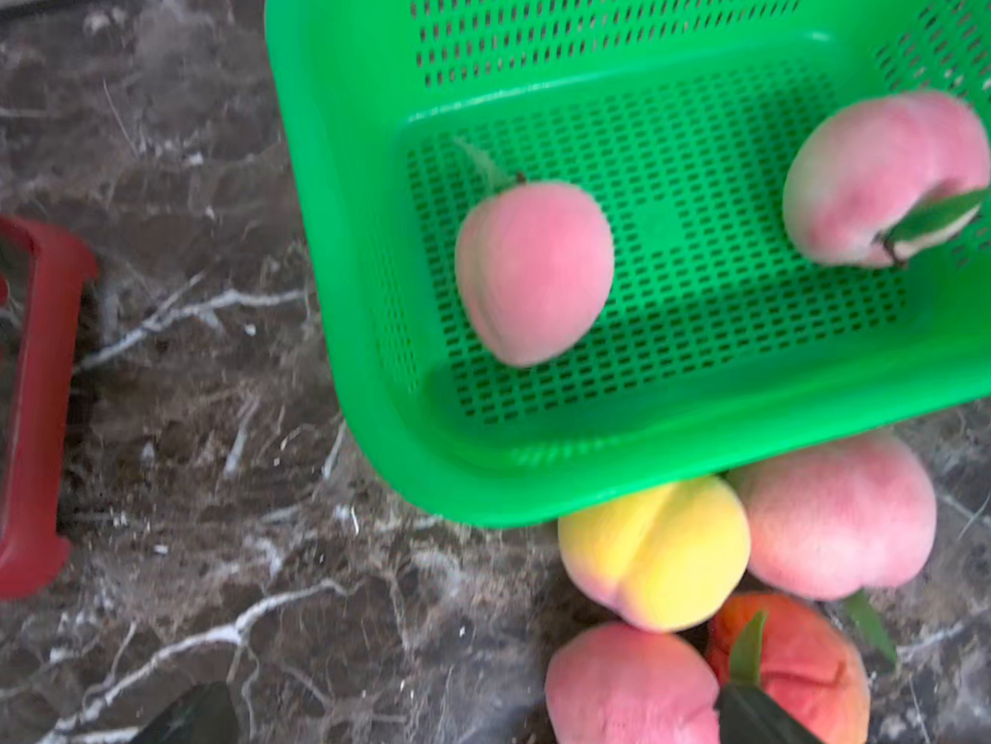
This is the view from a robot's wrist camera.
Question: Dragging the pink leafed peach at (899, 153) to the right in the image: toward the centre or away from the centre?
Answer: Away from the centre.

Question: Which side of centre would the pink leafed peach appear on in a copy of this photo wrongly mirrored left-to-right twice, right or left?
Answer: Right.

